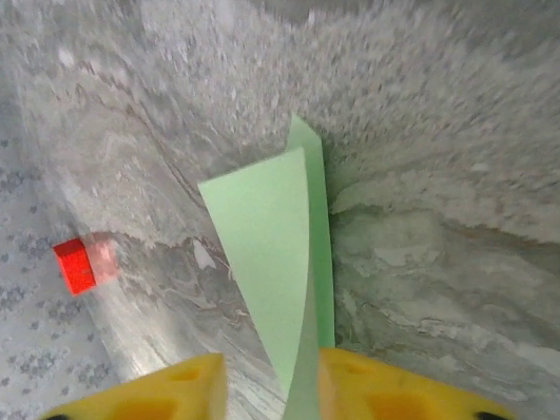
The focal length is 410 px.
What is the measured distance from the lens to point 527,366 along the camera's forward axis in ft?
0.324

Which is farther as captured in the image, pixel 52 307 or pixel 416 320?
pixel 52 307

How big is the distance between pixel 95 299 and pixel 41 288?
0.147 metres

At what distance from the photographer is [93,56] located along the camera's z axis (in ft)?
0.796

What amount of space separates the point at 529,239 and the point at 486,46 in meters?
0.041

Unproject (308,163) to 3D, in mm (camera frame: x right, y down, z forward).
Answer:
(9, -15, 130)

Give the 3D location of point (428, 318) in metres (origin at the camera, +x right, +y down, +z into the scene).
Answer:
(0.042, 0.031, 0.117)

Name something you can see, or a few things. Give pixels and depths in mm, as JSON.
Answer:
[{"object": "paper", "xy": [272, 235], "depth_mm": 158}]

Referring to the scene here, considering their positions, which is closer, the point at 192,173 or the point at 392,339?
the point at 392,339

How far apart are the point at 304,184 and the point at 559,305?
7.4cm

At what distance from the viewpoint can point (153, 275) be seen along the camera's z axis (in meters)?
0.309

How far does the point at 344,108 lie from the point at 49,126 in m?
0.381

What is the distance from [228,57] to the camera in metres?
0.144

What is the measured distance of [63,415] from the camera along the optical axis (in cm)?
6.4

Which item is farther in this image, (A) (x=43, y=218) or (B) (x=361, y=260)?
(A) (x=43, y=218)

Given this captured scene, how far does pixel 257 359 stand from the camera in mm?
216

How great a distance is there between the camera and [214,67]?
0.501 feet

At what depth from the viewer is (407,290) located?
0.119 metres
